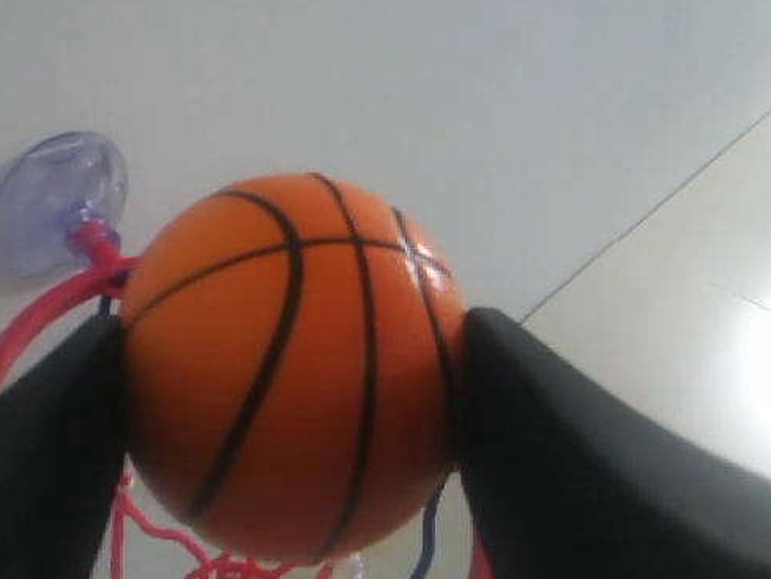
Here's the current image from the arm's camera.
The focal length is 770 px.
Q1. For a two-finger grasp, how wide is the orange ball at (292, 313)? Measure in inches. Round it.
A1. 2

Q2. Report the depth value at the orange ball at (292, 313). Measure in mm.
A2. 103

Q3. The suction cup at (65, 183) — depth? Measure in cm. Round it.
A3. 18

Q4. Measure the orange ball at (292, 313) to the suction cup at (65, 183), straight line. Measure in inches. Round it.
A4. 4

